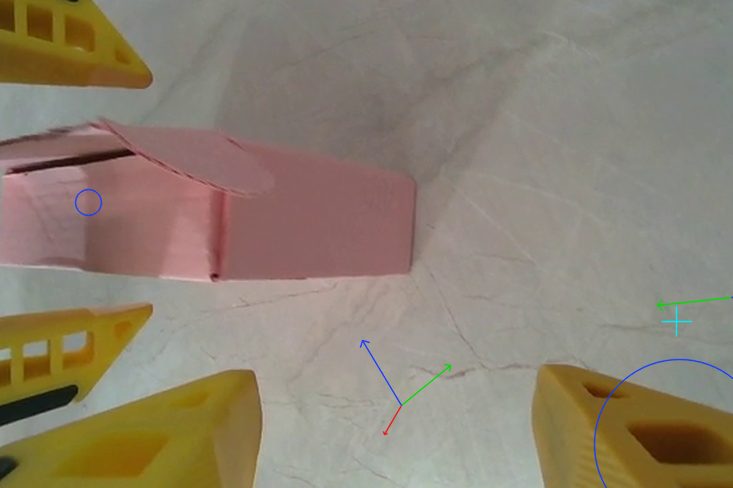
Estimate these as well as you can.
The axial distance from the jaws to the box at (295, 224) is 8.6 centimeters.
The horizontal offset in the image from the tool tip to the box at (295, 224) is 3.1 centimeters left.
